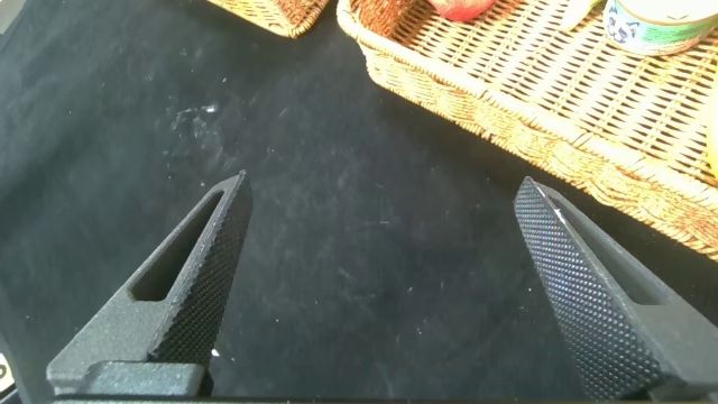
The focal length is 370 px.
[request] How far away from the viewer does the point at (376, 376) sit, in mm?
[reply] 252 mm
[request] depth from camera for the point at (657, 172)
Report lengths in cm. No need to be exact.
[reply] 16 cm
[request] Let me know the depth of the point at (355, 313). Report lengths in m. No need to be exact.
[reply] 0.27 m
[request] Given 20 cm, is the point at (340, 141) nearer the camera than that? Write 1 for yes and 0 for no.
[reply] 0
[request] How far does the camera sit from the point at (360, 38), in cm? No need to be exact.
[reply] 25 cm
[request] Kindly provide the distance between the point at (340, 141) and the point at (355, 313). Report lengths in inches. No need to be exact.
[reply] 6 in
